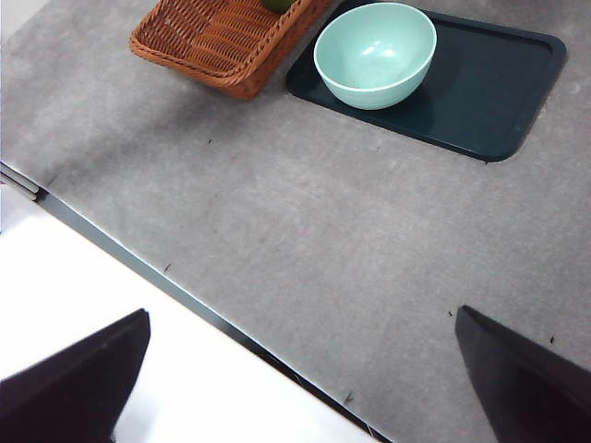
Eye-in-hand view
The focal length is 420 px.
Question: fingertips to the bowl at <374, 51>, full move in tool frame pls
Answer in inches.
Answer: right 3.1; up 3.1; forward 15.7

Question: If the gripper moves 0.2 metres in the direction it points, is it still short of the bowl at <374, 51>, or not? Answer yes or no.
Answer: Yes.

